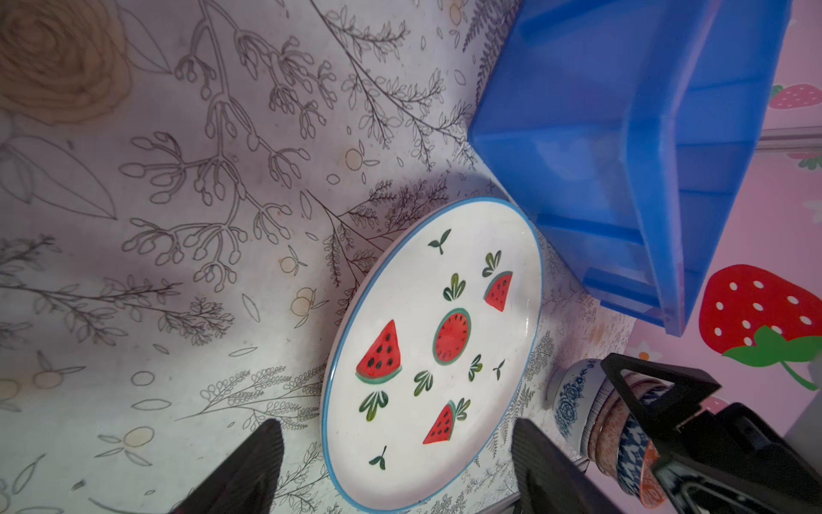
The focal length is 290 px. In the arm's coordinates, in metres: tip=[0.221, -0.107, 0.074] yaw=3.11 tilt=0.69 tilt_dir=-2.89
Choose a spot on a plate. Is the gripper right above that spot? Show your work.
Plate: at (435, 339)
Where the gripper would land: (331, 366)
Gap right in the picture ≈ 0.082 m
Gap up in the picture ≈ -0.021 m, after correcting for the viewing angle (in raw pixels, the point is above the landing spot)
Picture right, in the arm's axes = (cos(yaw), sin(yaw)) = (cos(3.11), sin(3.11)) = (-1.000, 0.032)
Picture up, in the arm's axes = (-sin(yaw), cos(yaw)) = (-0.032, -1.000)
Move = gap right * picture right + gap up * picture up = 0.082 * (-1.000, 0.032) + (-0.021) * (-0.032, -1.000) = (-0.081, 0.024) m
Target = tip + move = (0.221, -0.107) + (-0.081, 0.024) = (0.140, -0.083) m
Length of the move = sqrt((-0.081)^2 + 0.024^2) = 0.084 m
Lined up (within 0.02 m)? 0.084 >= 0.02, so no
